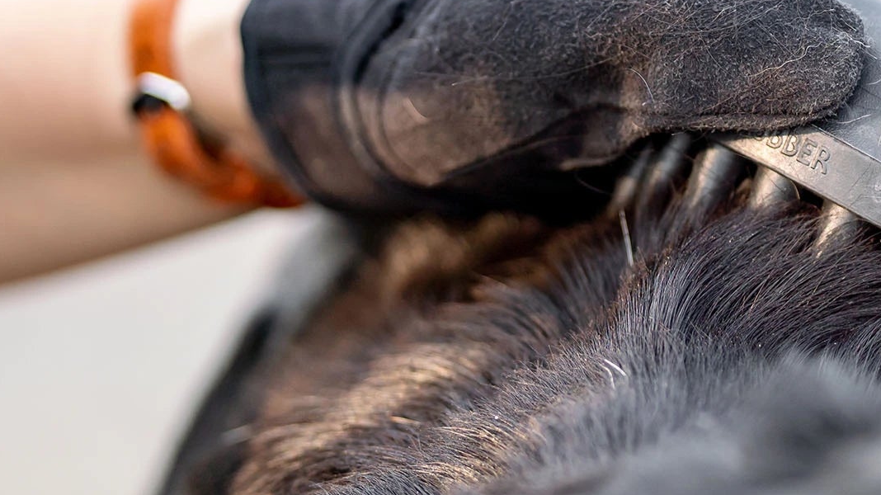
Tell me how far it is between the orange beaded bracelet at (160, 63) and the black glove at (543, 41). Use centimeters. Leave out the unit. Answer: 14.0
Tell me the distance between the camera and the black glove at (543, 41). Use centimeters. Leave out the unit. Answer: 55.6
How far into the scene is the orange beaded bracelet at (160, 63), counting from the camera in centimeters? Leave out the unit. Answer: 65.4
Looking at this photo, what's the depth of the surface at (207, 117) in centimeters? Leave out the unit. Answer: 65.6
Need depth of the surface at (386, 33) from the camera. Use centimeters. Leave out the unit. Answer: 58.6
